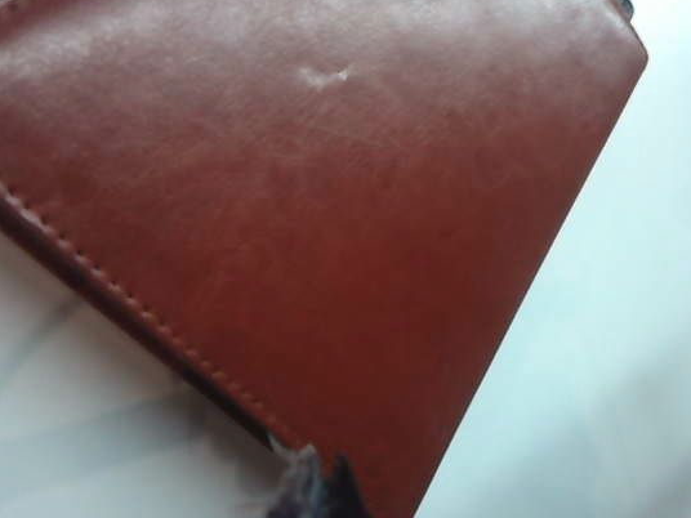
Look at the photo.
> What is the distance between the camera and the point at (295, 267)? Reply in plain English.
It's 0.137 m away.
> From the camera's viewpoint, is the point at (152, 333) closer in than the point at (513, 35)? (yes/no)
Yes
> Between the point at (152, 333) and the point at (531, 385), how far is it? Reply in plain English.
I get 0.172 m.
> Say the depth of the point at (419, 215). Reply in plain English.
The point at (419, 215) sits about 0.159 m away.
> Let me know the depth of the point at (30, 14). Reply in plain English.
About 0.112 m.
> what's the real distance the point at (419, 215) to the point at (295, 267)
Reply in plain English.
Approximately 0.041 m.
